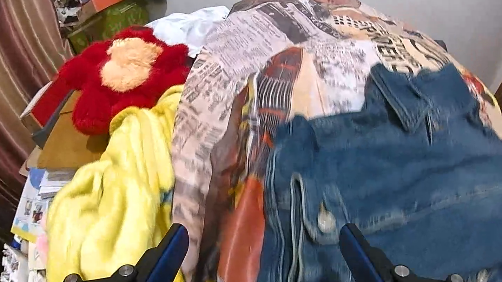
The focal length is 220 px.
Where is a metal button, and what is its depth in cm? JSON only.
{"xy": [325, 220], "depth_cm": 17.1}
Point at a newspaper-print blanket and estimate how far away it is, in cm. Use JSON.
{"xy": [245, 45], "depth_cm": 37.6}
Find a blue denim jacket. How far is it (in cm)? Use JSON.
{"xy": [403, 171], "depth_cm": 20.7}
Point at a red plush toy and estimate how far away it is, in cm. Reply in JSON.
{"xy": [123, 76], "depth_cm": 30.0}
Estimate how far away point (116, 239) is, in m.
0.136
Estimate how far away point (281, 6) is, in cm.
43.8
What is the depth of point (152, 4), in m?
1.037
